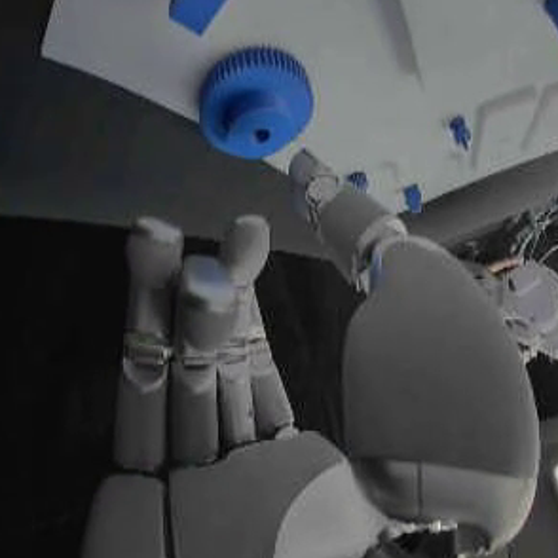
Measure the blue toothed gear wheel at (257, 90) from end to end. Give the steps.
True size ~ 5.0 cm
Edges: (257, 48), (257, 158)
Size in the image = 158 - 48 = 110 px
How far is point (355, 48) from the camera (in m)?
0.107
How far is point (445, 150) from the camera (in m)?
0.216
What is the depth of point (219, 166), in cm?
18.9
